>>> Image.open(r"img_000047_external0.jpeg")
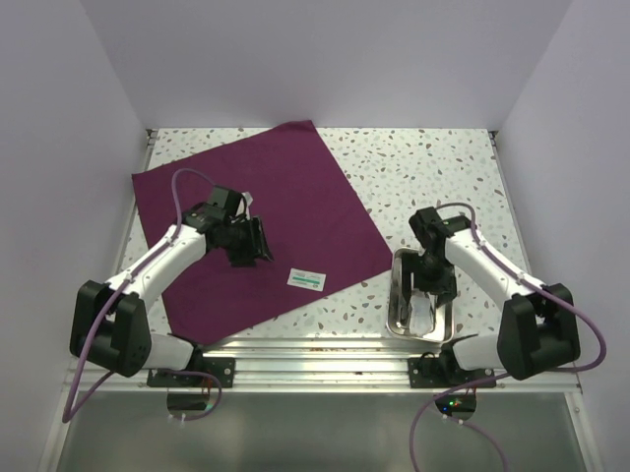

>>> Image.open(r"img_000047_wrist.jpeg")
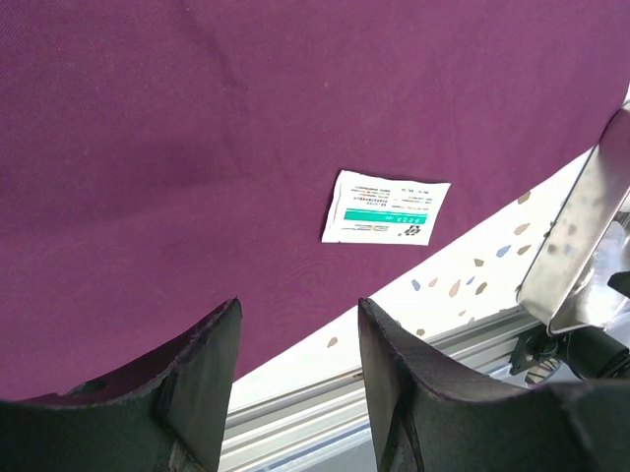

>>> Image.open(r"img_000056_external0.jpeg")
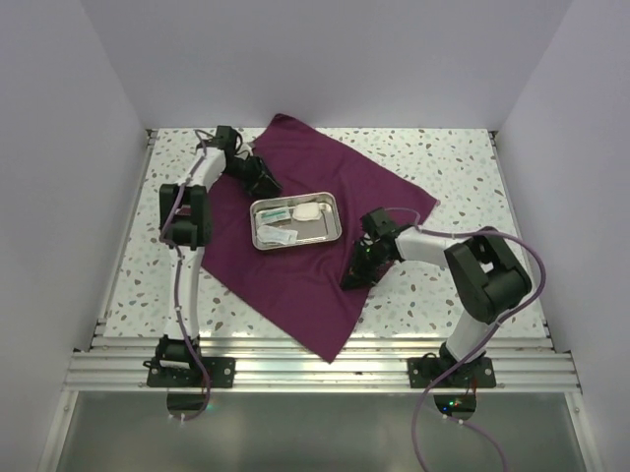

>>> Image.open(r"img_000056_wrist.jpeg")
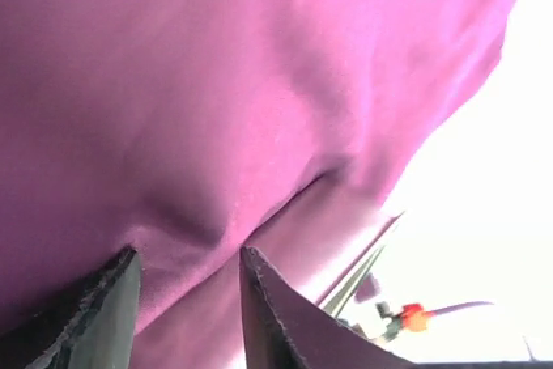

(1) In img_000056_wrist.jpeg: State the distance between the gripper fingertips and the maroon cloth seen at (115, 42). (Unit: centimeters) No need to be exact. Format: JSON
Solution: {"result_cm": 7}
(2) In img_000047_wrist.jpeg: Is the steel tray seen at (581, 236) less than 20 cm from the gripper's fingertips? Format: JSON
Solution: {"result": false}
